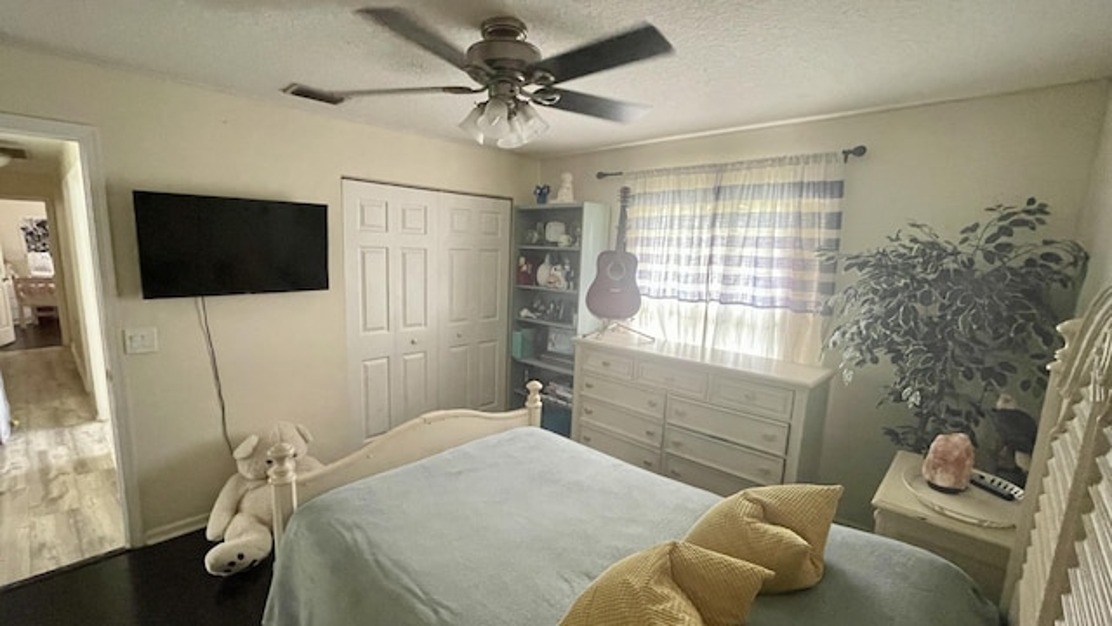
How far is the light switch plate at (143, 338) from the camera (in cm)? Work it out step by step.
Edges: (124, 340), (158, 340)
True size ~ 16.7 cm
Size in pixels = 158 - 124 = 34 px
Focal length ~ 460 px
Distance = focal length * true size / size in pixels = 460 * 16.7 / 34 = 225.9 cm
